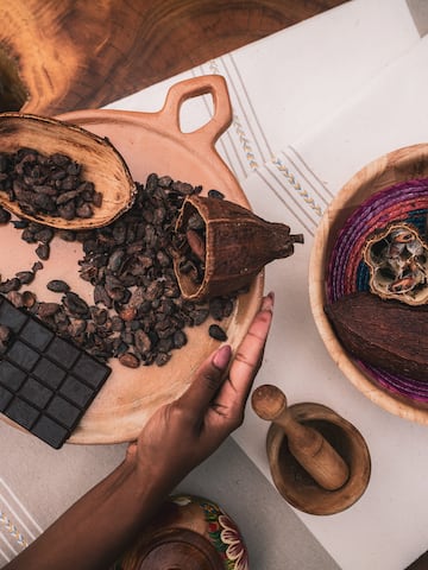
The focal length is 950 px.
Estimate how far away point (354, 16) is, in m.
0.920
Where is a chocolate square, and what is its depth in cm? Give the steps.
Pixel: (50, 431)
Edges: (36, 423), (64, 441)
Span in the image = √((64 − 36)² + (441 − 423)²) = 33 px
Actual span ≈ 2.9 cm
Distance from the camera = focal length × actual span ÷ span in the image = 950 × 2.9 ÷ 33 = 83.5 cm
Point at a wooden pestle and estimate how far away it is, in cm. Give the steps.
Pixel: (302, 439)
Edges: (256, 388), (342, 485)
Span in the image = √((342 − 256)² + (485 − 388)²) = 130 px
Actual span ≈ 10.7 cm
Distance from the camera = focal length × actual span ÷ span in the image = 950 × 10.7 ÷ 130 = 78.2 cm
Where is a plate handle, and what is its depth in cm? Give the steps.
Pixel: (195, 92)
Edges: (164, 103), (231, 111)
Span in the image = √((231 − 164)² + (111 − 103)²) = 67 px
Actual span ≈ 5.6 cm
Distance from the camera = focal length × actual span ÷ span in the image = 950 × 5.6 ÷ 67 = 79.4 cm
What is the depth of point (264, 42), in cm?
92.3
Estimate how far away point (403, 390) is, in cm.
78.7
